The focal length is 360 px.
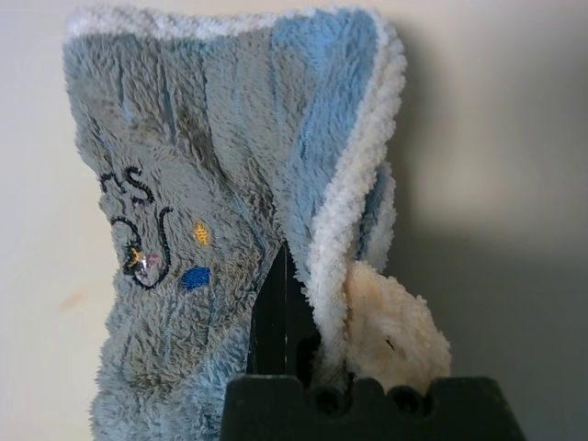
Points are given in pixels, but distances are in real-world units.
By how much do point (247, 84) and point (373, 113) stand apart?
0.183ft

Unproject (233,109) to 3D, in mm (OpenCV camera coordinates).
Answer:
(-21, -42, 136)

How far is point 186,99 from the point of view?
146 millimetres

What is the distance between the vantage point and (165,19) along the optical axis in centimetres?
15.0

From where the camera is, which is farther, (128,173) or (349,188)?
(128,173)

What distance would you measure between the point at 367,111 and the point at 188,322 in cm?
9.5

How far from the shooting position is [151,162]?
14.9 cm

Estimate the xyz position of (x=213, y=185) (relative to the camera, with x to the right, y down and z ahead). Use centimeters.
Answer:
(-2.9, -1.4, 14.1)

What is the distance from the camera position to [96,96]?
150mm

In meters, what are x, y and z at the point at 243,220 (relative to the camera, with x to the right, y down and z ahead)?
(-0.017, 0.000, 0.135)

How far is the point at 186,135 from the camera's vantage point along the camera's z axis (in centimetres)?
14.4

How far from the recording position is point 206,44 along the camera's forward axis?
145 mm

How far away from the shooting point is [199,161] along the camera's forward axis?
143 millimetres

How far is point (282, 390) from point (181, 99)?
4.78 inches

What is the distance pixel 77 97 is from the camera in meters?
0.153

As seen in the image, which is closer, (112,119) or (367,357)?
(367,357)

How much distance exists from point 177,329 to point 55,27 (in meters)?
0.217

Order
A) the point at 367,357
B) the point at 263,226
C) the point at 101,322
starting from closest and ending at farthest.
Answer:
1. the point at 367,357
2. the point at 263,226
3. the point at 101,322

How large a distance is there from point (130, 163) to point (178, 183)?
25mm

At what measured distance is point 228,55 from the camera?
0.140m

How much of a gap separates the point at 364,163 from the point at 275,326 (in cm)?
4.7

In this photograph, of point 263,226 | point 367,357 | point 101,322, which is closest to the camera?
point 367,357
